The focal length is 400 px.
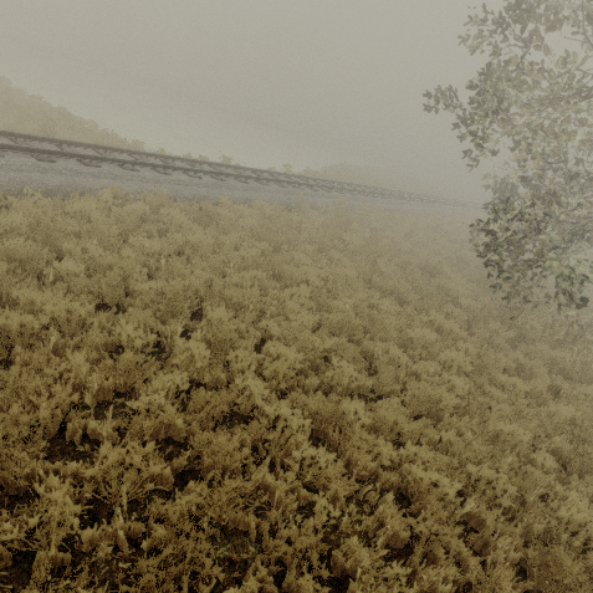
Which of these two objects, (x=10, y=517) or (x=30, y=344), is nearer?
(x=10, y=517)

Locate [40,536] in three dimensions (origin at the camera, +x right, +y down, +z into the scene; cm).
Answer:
(-209, 197, 315)

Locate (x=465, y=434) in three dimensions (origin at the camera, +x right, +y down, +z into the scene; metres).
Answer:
(2.60, 2.13, 5.99)

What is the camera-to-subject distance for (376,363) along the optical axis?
7.49 m

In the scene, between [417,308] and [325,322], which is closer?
[325,322]

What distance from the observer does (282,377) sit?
6.39 m

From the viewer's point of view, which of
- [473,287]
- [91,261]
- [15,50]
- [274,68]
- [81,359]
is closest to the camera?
[81,359]

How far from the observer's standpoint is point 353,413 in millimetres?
5669

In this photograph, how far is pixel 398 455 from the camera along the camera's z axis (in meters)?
5.36

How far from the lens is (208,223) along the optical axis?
11.8 metres

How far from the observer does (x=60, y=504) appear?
314 centimetres

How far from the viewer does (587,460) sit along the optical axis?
6120mm

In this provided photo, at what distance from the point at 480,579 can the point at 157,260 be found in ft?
26.1

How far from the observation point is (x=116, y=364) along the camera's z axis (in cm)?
535

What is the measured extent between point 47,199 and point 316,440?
8380 millimetres

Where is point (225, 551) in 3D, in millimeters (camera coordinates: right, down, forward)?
(-687, 2481, 3727)

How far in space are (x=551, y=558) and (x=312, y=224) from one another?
12.3 meters

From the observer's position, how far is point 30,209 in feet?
27.7

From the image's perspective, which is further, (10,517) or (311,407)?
(311,407)

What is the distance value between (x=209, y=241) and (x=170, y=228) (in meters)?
1.12

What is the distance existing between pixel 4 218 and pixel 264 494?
6.84 metres

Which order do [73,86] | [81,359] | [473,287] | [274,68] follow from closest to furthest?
[81,359] → [473,287] → [73,86] → [274,68]
